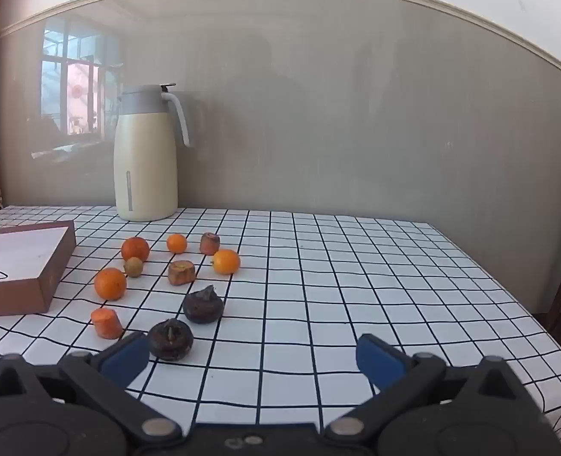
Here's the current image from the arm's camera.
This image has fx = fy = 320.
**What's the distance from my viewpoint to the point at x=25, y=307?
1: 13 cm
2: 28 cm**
2

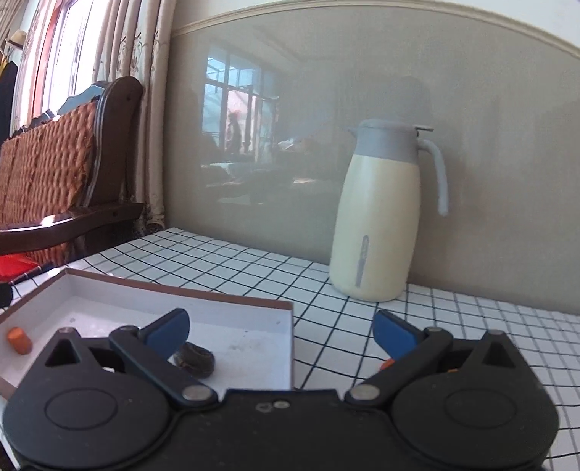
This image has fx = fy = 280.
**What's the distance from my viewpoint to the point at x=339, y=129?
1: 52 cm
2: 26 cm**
1

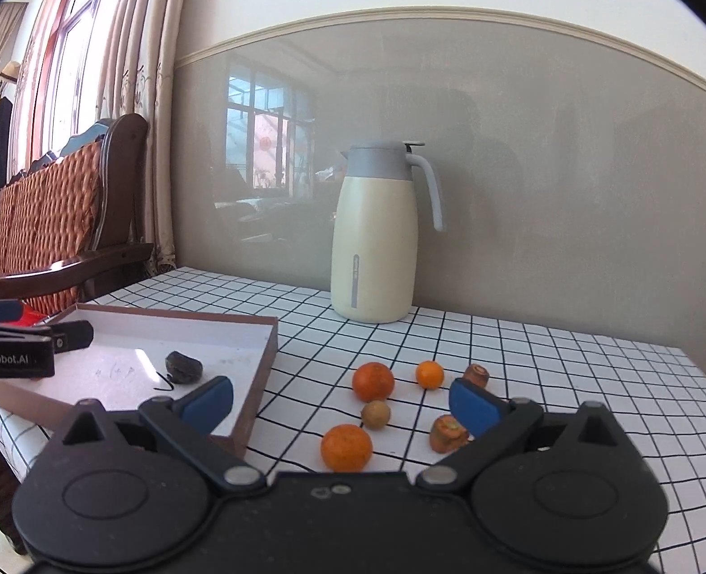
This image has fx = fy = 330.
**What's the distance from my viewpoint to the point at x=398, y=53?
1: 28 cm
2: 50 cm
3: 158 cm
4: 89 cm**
2

